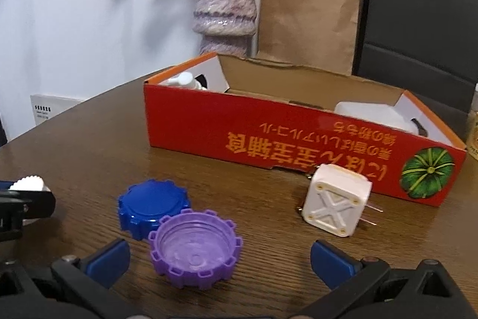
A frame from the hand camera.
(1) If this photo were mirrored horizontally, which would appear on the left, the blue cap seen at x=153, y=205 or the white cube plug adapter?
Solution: the white cube plug adapter
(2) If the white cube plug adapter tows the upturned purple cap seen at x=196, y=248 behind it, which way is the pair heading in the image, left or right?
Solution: right
